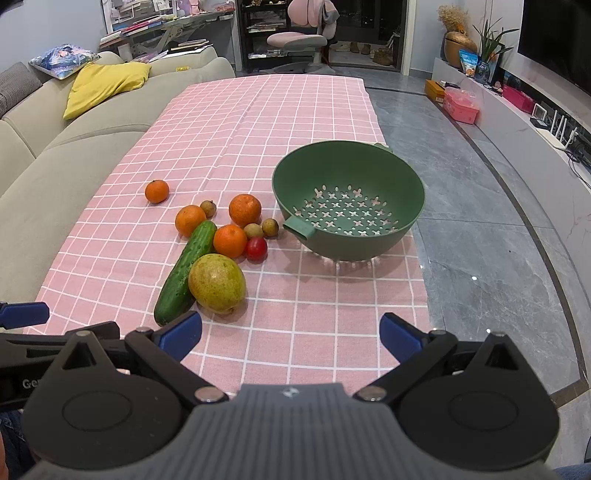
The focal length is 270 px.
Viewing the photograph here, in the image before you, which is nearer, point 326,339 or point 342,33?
point 326,339

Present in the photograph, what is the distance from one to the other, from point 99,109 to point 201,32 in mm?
1947

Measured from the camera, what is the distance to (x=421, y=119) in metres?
1.545

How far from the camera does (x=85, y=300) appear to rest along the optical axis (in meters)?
0.323

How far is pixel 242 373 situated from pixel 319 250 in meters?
0.161

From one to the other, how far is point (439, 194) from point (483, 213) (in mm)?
220

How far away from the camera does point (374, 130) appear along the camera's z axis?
589mm

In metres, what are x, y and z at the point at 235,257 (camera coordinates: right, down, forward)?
(-0.073, 0.010, 0.346)

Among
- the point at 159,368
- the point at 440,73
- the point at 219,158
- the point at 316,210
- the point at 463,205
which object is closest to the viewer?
the point at 159,368

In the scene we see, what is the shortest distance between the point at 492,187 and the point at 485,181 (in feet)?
0.161

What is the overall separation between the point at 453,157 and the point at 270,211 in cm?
129.8

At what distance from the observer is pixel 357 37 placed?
3006mm

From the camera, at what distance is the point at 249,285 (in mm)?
335

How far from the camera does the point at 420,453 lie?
0.036m

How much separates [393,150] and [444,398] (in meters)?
1.427

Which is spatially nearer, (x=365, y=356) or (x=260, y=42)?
(x=365, y=356)

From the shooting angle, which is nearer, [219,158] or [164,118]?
[219,158]

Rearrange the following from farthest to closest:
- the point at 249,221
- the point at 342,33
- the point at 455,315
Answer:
the point at 342,33, the point at 455,315, the point at 249,221

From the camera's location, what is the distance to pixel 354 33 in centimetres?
295.9

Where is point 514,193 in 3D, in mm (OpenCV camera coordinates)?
(1134, -285, 1060)

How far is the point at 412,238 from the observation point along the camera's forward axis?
1.222 feet

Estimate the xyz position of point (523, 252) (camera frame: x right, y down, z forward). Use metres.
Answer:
(0.931, 0.015, 0.829)

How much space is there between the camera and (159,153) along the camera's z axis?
1.865 ft
